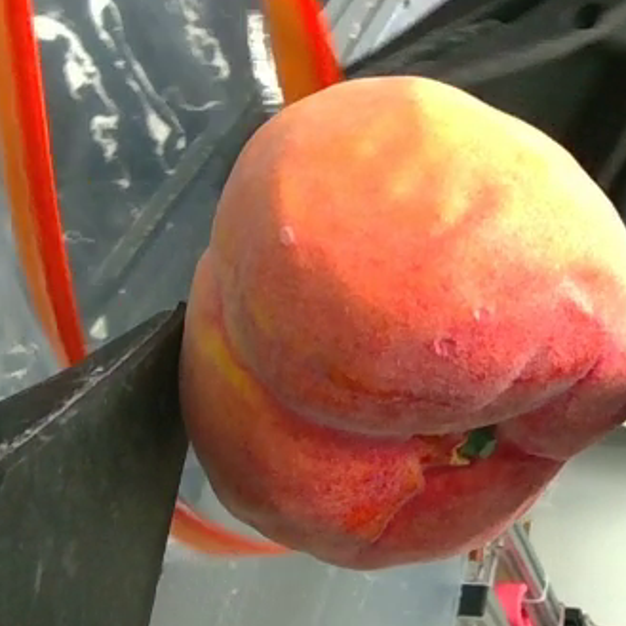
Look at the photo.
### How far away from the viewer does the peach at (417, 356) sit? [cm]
approx. 9.8 cm

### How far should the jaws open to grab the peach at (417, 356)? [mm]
approx. 69 mm

